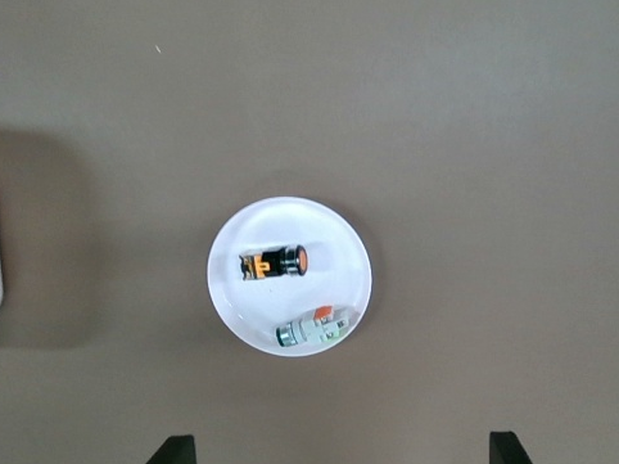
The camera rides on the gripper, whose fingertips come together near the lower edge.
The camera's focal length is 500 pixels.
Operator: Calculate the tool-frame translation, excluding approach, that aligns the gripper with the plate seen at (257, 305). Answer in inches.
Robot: 4.8 to the left; 1.5 down
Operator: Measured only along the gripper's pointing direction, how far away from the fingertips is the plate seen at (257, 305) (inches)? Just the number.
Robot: 16.3
